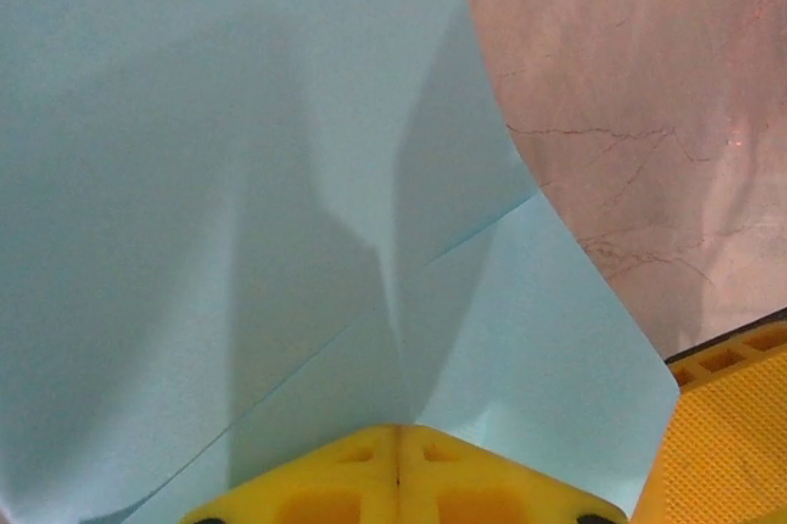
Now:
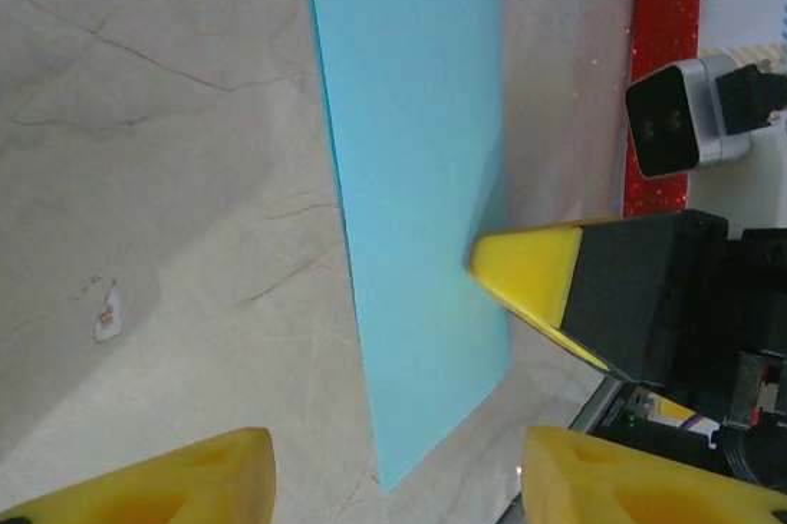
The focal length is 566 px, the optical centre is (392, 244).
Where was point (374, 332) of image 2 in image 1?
hidden
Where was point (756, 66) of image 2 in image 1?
moved
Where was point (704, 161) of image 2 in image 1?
moved
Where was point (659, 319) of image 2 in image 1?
out of view
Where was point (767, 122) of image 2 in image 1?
moved
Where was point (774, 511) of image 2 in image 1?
on the gripper
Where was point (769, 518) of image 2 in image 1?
on the gripper
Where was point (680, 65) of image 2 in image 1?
moved
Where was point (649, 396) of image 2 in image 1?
out of view
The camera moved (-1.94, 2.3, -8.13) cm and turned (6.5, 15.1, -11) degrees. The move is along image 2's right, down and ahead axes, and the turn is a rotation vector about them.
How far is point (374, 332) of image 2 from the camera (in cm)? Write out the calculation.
In image 1: hidden, so can't triangulate
Depth by eye ≈ 18.0 cm
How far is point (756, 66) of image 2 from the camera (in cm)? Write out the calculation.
In image 1: it moved, so can't triangulate
Depth by eye ≈ 19.6 cm
